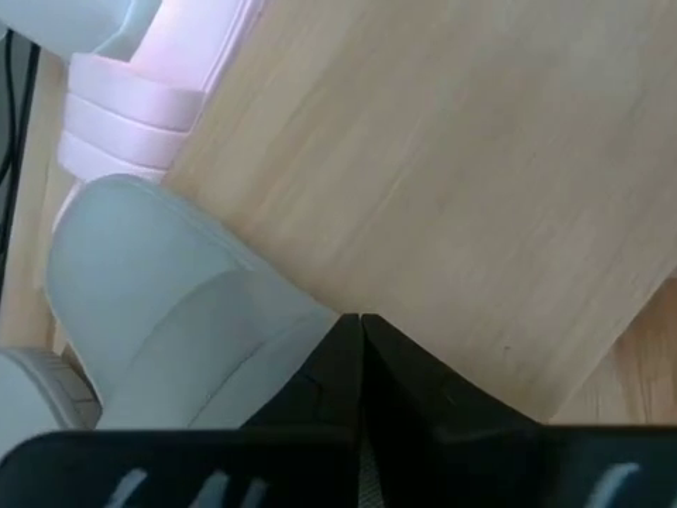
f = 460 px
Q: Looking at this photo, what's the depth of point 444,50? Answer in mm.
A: 162 mm
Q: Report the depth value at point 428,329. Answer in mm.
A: 145 mm
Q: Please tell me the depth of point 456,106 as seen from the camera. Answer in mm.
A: 156 mm
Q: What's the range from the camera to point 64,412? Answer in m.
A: 0.190 m
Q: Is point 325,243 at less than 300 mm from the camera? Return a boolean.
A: True
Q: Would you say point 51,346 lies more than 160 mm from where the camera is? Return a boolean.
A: True
